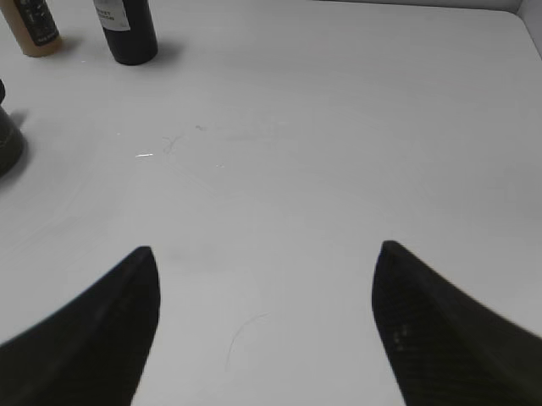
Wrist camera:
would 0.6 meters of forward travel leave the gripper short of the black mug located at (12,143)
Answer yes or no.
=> no
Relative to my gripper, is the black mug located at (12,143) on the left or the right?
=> left
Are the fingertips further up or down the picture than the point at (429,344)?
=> up
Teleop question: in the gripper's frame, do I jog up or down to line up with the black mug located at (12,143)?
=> down
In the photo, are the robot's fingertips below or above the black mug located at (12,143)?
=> below
